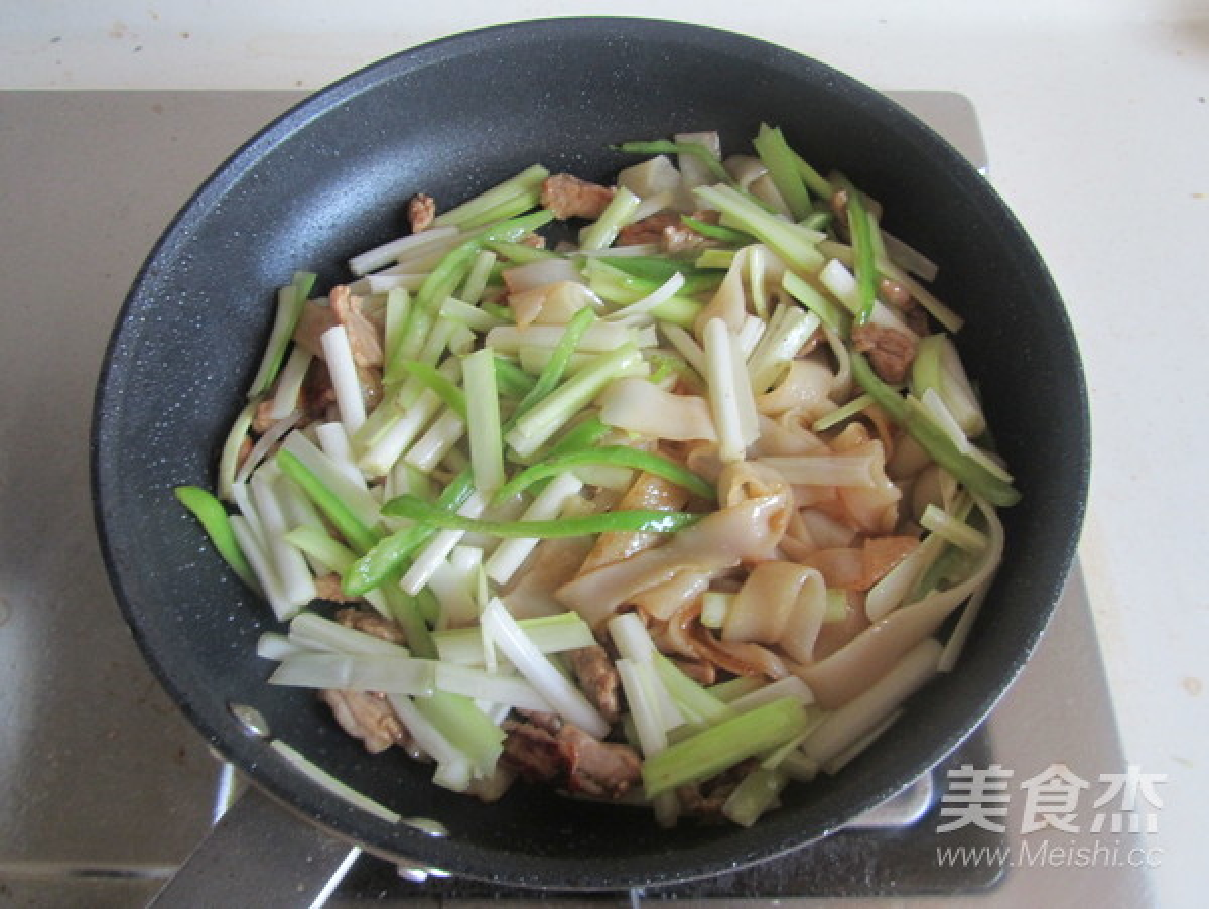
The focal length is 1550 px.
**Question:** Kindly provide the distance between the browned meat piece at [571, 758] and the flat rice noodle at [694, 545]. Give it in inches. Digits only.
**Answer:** 2.6

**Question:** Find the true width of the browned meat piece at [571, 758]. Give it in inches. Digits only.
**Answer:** 0.6

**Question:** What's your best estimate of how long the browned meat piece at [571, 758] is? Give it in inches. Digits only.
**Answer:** 1.5

